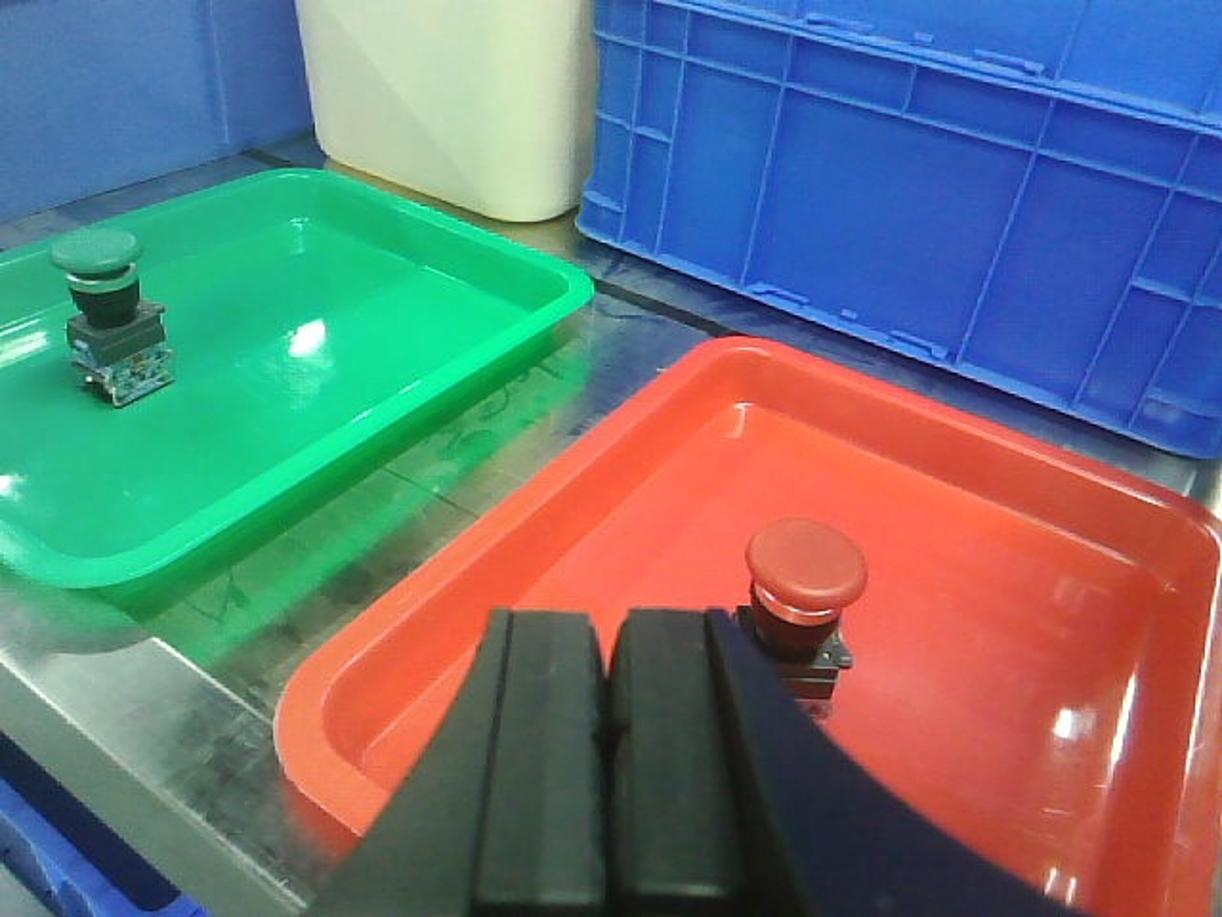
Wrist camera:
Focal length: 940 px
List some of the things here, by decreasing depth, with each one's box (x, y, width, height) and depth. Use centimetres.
white plastic container: [296, 0, 300, 222]; 61.7 cm
blue plastic crate: [0, 0, 311, 220]; 61.6 cm
green plastic tray: [0, 170, 594, 418]; 54.1 cm
blue plastic crate: [579, 0, 643, 457]; 48.7 cm
green push button: [50, 227, 93, 50]; 41.8 cm
red plastic tray: [277, 338, 945, 579]; 36.6 cm
red push button: [747, 518, 120, 133]; 29.3 cm

